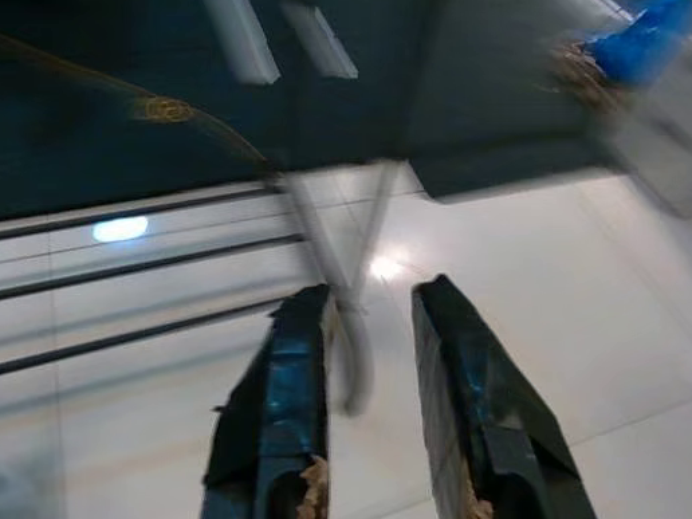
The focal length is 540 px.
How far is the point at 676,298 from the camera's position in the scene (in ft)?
3.667

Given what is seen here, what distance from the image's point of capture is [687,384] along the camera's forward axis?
99.8 cm

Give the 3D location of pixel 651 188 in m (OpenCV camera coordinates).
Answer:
(0.656, -0.154, 1.194)

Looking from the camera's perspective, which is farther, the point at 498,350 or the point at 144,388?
the point at 144,388

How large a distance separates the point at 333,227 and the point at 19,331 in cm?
54.6

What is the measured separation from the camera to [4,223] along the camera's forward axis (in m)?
0.872

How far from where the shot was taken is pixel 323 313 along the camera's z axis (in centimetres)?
9.0

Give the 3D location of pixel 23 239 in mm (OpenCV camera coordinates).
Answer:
(-533, -33, 865)

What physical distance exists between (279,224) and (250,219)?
55 millimetres

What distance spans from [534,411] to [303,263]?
2.899 feet

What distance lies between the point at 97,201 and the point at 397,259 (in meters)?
0.550

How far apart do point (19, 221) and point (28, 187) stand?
7.6cm

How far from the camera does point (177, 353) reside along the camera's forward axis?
0.820 m

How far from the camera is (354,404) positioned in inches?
32.77

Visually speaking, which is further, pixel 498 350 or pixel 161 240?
pixel 161 240

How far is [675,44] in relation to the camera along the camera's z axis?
1092 mm

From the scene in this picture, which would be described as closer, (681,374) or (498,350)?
(498,350)

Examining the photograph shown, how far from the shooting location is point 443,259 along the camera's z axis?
1037mm

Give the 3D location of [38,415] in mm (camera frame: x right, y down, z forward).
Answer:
(-423, 214, 731)

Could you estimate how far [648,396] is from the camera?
964 mm

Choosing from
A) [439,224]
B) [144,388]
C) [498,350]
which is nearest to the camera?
[498,350]

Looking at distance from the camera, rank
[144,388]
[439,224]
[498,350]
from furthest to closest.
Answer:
[439,224] → [144,388] → [498,350]

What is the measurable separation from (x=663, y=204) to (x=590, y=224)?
15.7 centimetres
